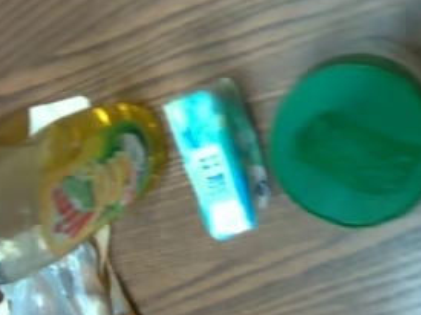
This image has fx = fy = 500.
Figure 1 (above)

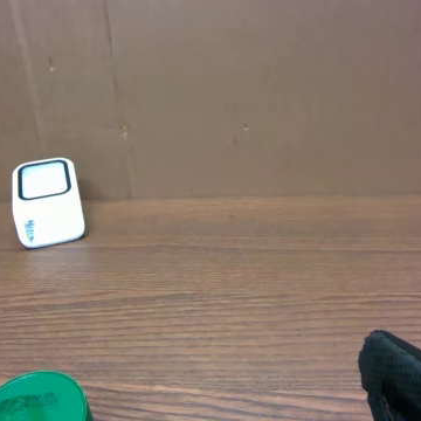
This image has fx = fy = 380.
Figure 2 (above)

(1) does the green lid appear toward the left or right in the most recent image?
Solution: left
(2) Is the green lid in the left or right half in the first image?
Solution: right
